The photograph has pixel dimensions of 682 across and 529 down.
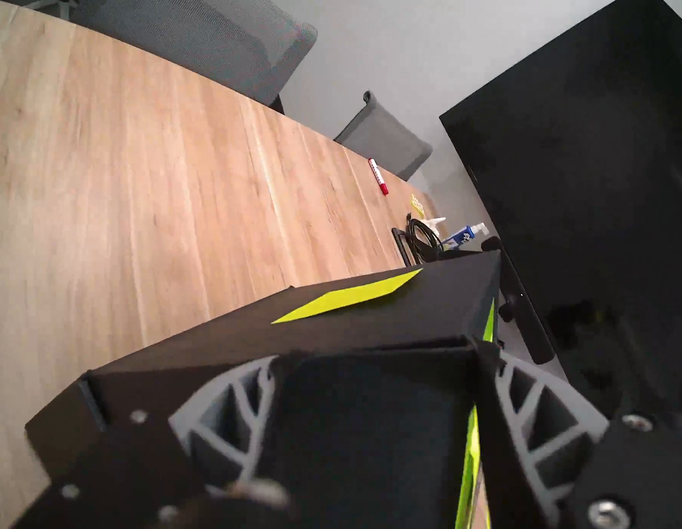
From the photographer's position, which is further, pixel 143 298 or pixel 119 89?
pixel 119 89

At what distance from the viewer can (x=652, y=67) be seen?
3.156ft

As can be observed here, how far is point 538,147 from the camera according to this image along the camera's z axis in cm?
119.1

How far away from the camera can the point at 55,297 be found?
13.75 inches

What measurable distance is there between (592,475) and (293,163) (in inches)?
32.08

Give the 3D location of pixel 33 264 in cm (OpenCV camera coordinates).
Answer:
(-30.4, 0.2, 34.4)

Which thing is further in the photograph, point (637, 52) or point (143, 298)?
point (637, 52)

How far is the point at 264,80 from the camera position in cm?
84.3

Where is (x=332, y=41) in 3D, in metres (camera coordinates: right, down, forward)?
(-0.069, -1.320, 2.098)

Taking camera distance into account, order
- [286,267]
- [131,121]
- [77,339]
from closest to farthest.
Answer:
1. [77,339]
2. [131,121]
3. [286,267]

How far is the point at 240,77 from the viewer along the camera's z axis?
81.0 centimetres

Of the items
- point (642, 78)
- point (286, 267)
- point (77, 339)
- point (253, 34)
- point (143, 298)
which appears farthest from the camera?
point (642, 78)

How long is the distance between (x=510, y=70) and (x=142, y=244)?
141.0 centimetres

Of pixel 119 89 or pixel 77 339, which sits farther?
pixel 119 89

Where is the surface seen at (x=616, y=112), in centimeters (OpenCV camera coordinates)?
(89.7, -50.0, 103.3)

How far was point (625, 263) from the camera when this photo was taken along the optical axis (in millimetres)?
985

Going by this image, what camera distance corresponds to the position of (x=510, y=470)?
0.233 ft

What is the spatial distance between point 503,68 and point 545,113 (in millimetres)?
392

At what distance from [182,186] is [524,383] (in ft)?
1.806

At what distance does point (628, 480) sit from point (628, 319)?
122.2 cm

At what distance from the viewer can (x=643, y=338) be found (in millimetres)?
932

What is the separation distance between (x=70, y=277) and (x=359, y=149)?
96.8 centimetres

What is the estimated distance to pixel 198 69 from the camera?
751 millimetres
